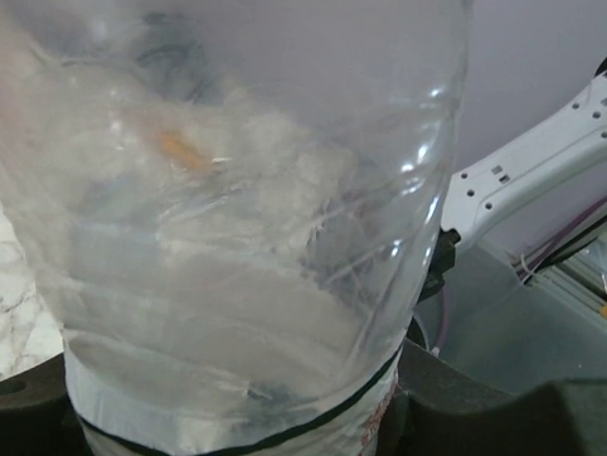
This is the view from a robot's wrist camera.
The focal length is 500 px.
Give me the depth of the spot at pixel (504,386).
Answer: 58.2 cm
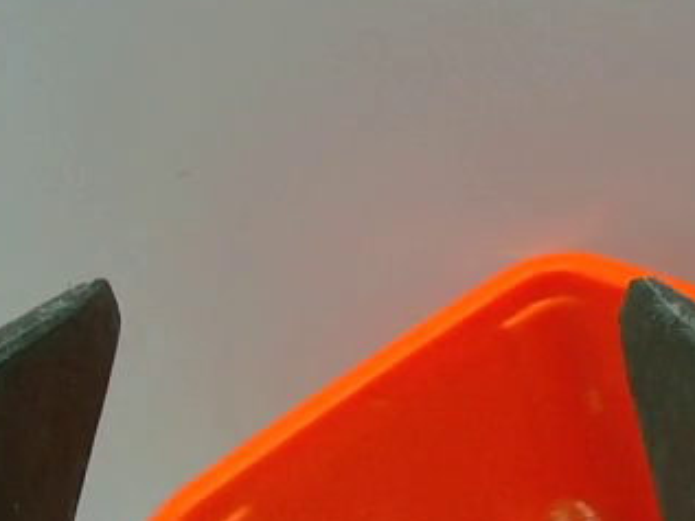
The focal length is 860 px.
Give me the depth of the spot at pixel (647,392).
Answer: 13.3 cm
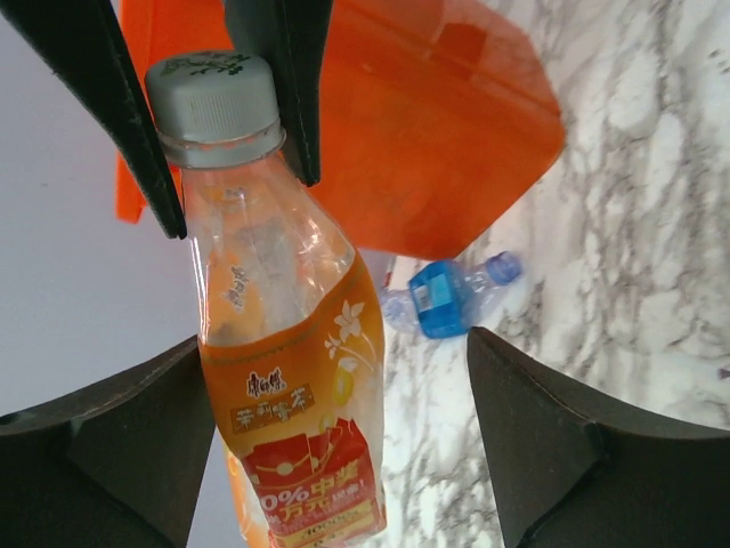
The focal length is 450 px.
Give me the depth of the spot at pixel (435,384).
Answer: 55.0 cm
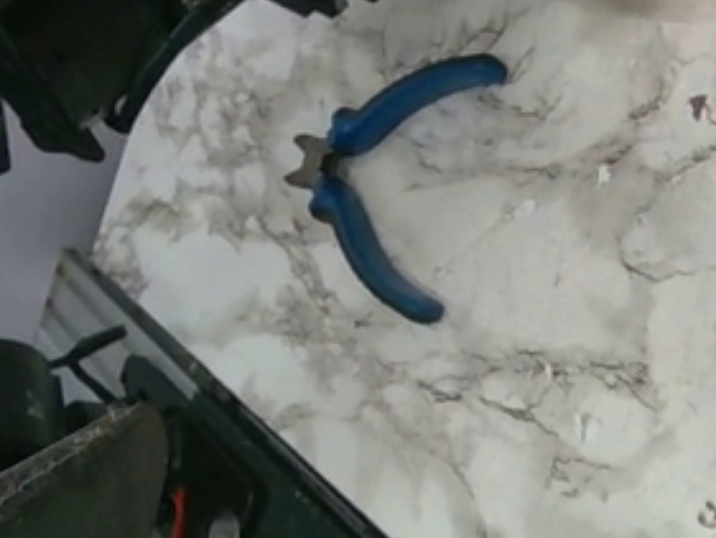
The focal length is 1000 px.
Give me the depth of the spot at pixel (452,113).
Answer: 45.5 cm
